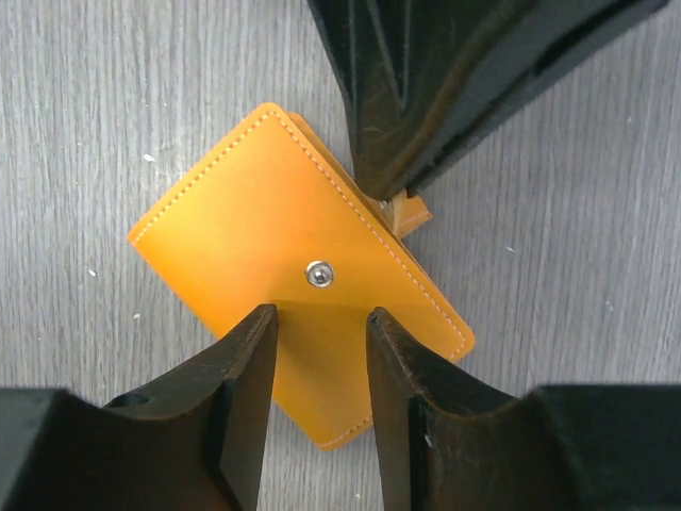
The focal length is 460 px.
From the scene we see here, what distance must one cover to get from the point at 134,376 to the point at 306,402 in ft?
0.24

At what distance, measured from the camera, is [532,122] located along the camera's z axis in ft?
0.58

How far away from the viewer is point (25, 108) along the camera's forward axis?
165mm

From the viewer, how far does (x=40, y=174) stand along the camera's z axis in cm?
16.8

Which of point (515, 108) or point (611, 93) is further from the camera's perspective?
point (611, 93)

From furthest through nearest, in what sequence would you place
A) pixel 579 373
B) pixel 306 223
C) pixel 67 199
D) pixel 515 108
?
pixel 579 373, pixel 67 199, pixel 306 223, pixel 515 108

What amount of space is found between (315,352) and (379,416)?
0.05 m

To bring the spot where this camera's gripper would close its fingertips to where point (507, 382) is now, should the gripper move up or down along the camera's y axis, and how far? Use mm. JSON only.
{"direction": "down", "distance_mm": 32}

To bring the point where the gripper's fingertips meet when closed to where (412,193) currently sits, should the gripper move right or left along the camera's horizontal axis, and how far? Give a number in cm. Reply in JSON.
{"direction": "right", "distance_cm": 2.8}

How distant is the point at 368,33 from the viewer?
0.353 ft

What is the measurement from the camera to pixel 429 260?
0.592ft

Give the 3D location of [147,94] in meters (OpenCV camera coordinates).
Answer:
(-0.071, -0.059, 0.167)

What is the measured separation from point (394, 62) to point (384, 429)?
0.264 ft

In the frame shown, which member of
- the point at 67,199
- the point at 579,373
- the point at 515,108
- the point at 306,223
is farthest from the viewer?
the point at 579,373

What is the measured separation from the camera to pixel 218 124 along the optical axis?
16.9 centimetres

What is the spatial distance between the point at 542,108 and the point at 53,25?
181 mm

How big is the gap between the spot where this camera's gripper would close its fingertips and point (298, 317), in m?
0.009

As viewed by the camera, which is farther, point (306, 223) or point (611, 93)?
point (611, 93)

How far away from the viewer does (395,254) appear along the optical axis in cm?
14.9

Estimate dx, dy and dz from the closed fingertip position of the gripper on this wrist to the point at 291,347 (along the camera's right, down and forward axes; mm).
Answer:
(-10, 12, 9)

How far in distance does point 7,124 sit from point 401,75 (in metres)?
0.15

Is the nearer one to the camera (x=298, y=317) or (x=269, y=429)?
(x=298, y=317)

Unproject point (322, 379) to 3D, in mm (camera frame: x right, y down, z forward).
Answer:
(-6, 43, 160)

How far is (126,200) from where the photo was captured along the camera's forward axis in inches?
6.73

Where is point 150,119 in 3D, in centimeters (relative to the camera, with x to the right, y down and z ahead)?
(-7.0, -5.0, 16.8)

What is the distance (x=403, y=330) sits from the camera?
118mm

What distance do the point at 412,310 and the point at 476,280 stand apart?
0.142ft
